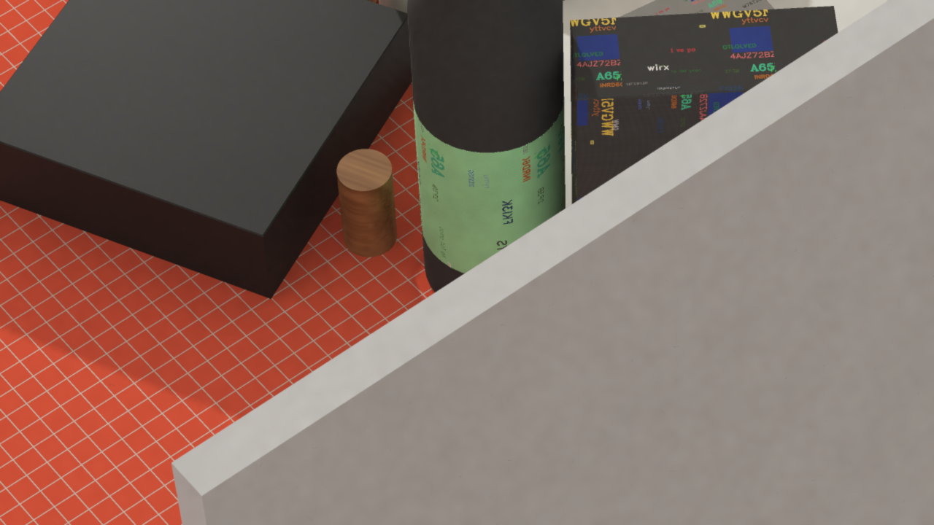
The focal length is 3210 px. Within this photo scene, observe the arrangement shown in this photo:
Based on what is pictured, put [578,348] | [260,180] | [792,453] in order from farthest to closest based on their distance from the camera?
1. [260,180]
2. [792,453]
3. [578,348]

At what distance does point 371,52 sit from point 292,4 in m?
0.067

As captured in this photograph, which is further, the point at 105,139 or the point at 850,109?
the point at 105,139

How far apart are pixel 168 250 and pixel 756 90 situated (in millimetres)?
719

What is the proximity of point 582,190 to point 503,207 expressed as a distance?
54mm

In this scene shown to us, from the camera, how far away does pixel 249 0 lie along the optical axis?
6.722 ft

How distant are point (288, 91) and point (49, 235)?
0.176 metres

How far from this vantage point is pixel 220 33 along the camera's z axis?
6.665 feet

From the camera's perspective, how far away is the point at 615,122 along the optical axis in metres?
1.804

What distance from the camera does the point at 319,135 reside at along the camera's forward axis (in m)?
1.975

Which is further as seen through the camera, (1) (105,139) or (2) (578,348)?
(1) (105,139)

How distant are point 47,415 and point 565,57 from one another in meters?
0.422

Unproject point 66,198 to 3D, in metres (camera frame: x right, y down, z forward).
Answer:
(-0.249, -0.040, 1.994)

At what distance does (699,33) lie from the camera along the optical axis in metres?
1.816

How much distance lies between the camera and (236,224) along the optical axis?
6.341ft

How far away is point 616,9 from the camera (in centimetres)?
211.6

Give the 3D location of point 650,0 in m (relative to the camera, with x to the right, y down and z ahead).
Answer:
(0.121, -0.173, 2.120)

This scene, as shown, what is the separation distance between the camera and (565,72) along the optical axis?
2.083m

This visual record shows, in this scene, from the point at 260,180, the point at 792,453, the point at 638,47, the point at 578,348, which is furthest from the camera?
the point at 260,180

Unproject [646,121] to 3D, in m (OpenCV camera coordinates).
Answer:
(0.101, -0.079, 1.805)

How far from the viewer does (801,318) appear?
1455mm

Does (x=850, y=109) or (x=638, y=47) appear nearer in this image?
(x=850, y=109)

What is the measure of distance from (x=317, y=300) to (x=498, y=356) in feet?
2.243
